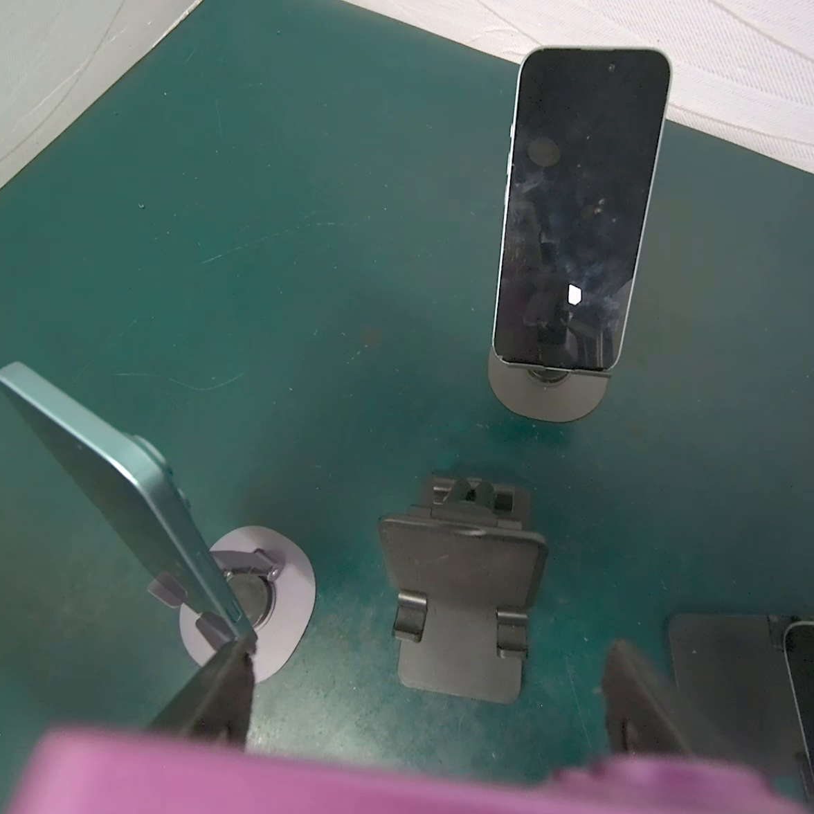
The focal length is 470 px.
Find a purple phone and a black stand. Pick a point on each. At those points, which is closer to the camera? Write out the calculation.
Purple phone: pixel (386, 783), depth ≈ 4.7 cm
Black stand: pixel (459, 576), depth ≈ 20.6 cm
Depths: 4.7 < 20.6
Closer: purple phone
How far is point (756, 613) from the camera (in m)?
0.265
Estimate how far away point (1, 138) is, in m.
0.473
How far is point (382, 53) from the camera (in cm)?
47.4
